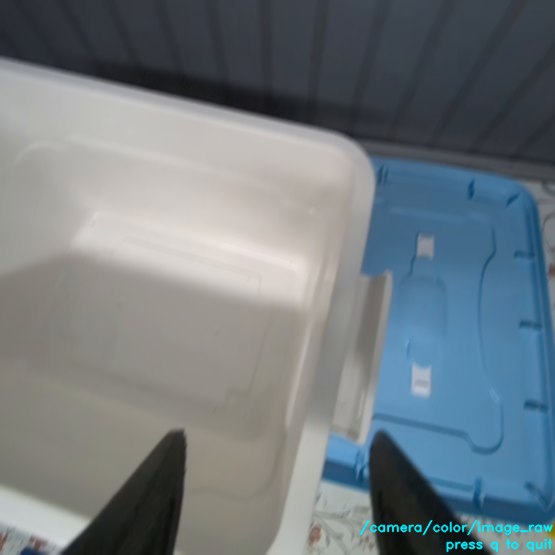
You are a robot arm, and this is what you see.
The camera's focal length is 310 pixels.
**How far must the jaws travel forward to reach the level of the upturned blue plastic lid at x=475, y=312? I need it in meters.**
About 0.214 meters.

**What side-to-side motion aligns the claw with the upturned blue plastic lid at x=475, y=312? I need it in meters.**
Maybe 0.215 meters to the right.

